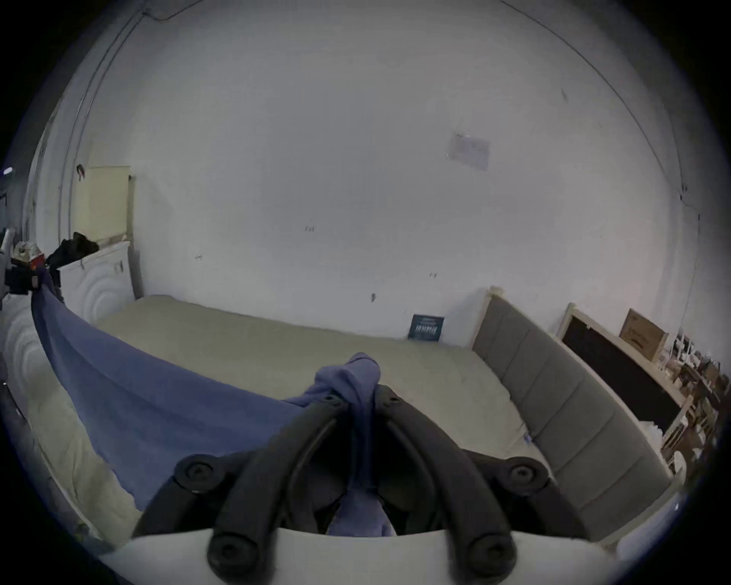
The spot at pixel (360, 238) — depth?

~96 cm

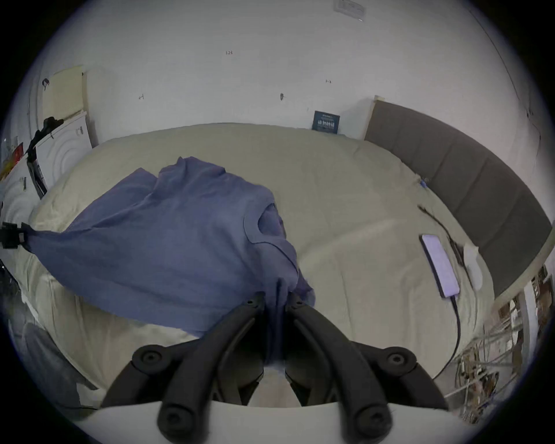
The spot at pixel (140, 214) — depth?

~22 cm

